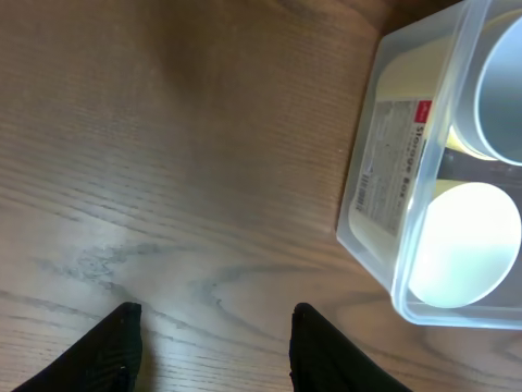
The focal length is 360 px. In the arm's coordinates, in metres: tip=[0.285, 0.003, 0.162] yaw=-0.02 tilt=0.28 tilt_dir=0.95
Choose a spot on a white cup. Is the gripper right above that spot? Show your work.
White cup: at (470, 243)
Where the gripper would land: (171, 191)
Gap right in the image ≈ 0.167 m
Gap up in the image ≈ -0.016 m
Image right, in the arm's axes = (cos(yaw), sin(yaw)) = (cos(-0.02), sin(-0.02)) = (1.000, -0.020)
Image up, in the arm's axes = (-sin(yaw), cos(yaw)) = (0.020, 1.000)
Move = gap right × image right + gap up × image up = 0.167 × (1.000, -0.020) + (-0.016) × (0.020, 1.000) = (0.167, -0.019) m
Goal = tip + move = (0.285, 0.003) + (0.167, -0.019) = (0.452, -0.016) m
Length of the move = √(0.167² + (-0.019)²) = 0.168 m
Lined up (within 0.02 m)? 0.168 ≥ 0.02, so no
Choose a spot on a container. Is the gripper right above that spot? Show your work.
Container: at (419, 152)
Where the gripper would land: (171, 191)
Gap right in the image ≈ 0.122 m
Gap up in the image ≈ 0.037 m
Image right, in the arm's axes = (cos(yaw), sin(yaw)) = (cos(-0.02), sin(-0.02)) = (1.000, -0.020)
Image up, in the arm's axes = (-sin(yaw), cos(yaw)) = (0.020, 1.000)
Move = gap right × image right + gap up × image up = 0.122 × (1.000, -0.020) + 0.037 × (0.020, 1.000) = (0.123, 0.035) m
Goal = tip + move = (0.285, 0.003) + (0.123, 0.035) = (0.408, 0.038) m
Length of the move = √(0.123² + 0.035²) = 0.128 m
Lined up (within 0.02 m)? 0.128 ≥ 0.02, so no
